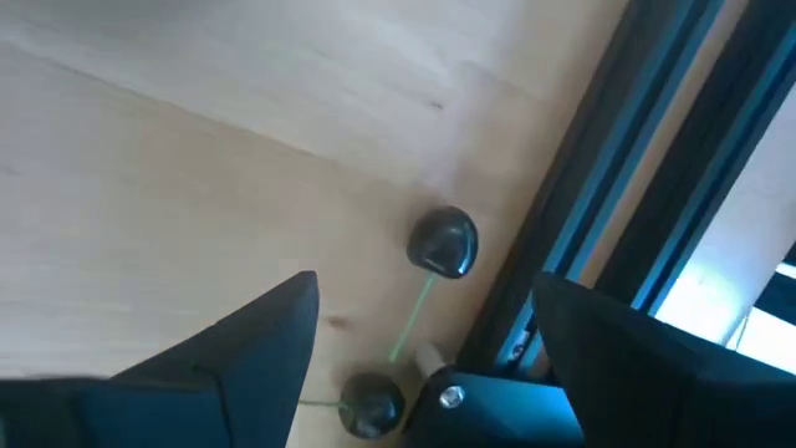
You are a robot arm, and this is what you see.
how much distance between gripper fingers and the small dark berry at (444, 240)
A rough figure will do. Reply in plain English.
Answer:
About 30 mm.
